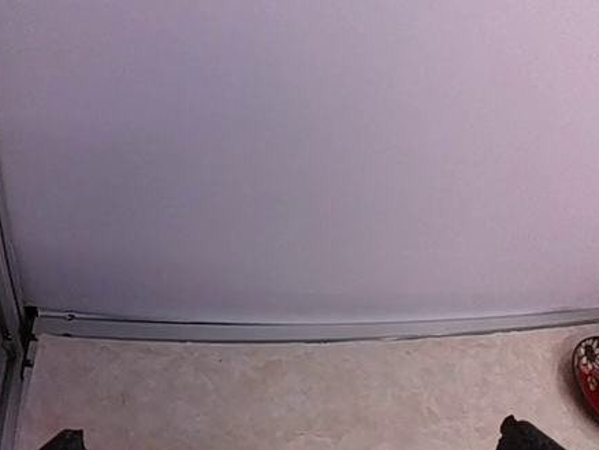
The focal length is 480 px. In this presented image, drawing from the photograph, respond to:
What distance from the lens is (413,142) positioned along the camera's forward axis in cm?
38.2

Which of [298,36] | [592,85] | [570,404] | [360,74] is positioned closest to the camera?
[298,36]

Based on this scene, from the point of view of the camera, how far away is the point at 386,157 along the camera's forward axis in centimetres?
38.6

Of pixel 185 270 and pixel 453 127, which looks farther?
pixel 185 270

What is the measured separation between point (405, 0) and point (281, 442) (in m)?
0.345

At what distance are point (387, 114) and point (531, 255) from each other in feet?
0.883

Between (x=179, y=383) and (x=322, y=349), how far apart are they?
0.140 meters

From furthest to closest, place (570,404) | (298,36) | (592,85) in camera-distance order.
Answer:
(570,404) > (592,85) > (298,36)

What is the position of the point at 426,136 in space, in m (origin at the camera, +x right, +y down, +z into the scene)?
(0.103, -0.072, 0.380)

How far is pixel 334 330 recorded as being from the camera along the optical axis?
0.481m

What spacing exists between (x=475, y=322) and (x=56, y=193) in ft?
1.503

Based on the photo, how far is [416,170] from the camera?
40.0 cm

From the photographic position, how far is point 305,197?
39.6 cm

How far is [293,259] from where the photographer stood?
43.6 cm

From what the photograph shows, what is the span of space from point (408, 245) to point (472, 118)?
0.137m

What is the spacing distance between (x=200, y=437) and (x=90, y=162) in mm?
227

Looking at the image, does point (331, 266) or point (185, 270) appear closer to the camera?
point (185, 270)

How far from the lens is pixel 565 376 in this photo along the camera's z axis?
18.99 inches

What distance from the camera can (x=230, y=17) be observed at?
0.291 metres

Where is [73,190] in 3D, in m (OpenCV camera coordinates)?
(-0.176, -0.026, 0.347)

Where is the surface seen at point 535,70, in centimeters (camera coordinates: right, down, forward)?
(19.9, -12.9, 35.9)

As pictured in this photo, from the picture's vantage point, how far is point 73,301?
1.382ft

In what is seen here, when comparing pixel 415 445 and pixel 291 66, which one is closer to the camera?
pixel 291 66
